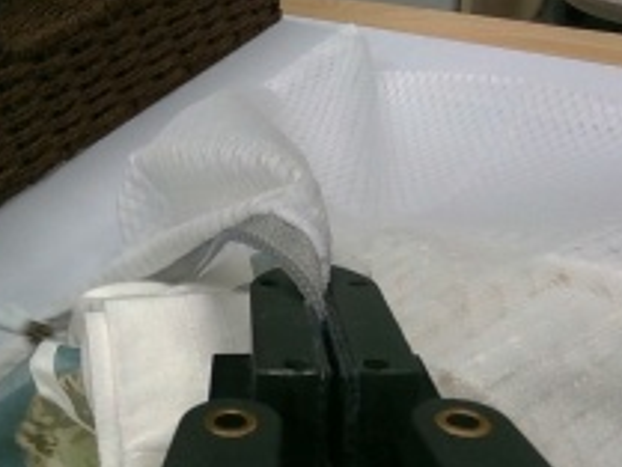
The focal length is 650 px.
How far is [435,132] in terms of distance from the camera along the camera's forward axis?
13.58 inches

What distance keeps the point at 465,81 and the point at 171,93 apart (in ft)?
0.575

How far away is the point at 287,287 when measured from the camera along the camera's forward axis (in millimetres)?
110

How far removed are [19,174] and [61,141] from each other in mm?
30

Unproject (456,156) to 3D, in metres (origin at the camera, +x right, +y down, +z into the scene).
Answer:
(0.070, -0.037, 0.328)

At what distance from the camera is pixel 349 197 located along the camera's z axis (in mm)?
292

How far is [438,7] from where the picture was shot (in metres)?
1.452

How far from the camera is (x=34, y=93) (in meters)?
0.320

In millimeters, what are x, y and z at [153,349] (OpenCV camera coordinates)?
(-28, 21, 112)

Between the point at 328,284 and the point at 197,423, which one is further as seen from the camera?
the point at 328,284

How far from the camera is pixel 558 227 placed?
27.9 cm

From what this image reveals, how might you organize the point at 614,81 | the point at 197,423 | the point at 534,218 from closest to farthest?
the point at 197,423, the point at 534,218, the point at 614,81

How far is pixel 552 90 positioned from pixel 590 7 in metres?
1.505

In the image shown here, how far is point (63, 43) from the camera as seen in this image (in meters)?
0.326

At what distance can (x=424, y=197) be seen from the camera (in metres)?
0.302

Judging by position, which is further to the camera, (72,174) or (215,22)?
(215,22)
